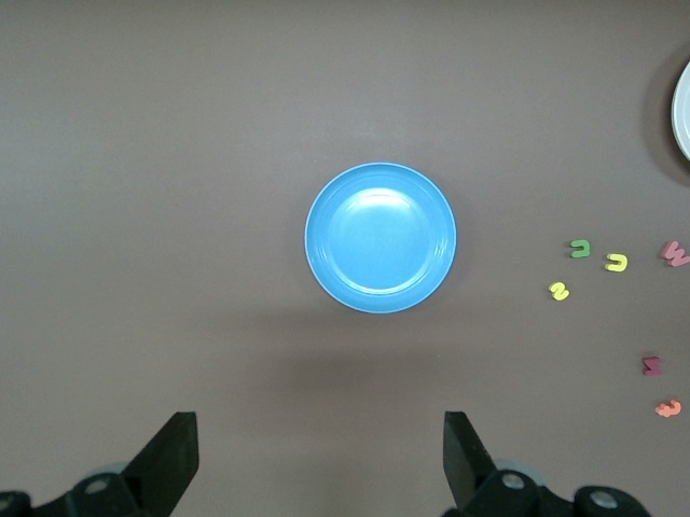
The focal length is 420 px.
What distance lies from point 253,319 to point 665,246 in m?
0.573

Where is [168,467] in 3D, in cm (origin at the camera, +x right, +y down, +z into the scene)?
(-5.5, 6.2, 12.6)

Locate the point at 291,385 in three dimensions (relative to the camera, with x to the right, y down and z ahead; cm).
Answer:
(-8.1, 17.4, 59.7)

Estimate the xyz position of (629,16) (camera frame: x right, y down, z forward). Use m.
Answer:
(0.357, -0.314, 0.528)

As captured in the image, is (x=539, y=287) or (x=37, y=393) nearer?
(x=539, y=287)

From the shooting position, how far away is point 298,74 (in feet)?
1.797

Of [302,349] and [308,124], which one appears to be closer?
[308,124]

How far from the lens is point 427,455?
604mm

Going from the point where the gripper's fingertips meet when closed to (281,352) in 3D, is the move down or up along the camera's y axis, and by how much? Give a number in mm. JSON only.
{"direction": "down", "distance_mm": 65}

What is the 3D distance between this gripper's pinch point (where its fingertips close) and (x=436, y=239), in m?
0.425

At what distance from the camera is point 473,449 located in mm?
121

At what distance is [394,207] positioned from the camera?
559 millimetres

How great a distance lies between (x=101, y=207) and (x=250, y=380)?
1.047 ft

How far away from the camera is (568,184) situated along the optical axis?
0.555 meters

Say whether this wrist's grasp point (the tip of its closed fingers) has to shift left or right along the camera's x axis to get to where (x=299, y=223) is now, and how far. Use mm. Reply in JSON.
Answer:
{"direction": "left", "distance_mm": 57}

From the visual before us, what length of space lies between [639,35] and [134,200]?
2.299ft

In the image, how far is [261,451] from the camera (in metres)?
0.610

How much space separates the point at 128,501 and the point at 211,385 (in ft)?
1.761

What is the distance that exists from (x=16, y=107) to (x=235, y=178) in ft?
1.025

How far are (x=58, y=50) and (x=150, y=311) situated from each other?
0.371 m

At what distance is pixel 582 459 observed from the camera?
59.9 cm

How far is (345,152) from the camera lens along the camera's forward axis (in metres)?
0.558

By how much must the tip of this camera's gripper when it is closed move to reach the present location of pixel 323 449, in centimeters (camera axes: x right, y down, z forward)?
(-2.5, 21.0, 44.3)

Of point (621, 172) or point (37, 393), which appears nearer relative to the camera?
point (621, 172)

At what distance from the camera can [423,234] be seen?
562mm
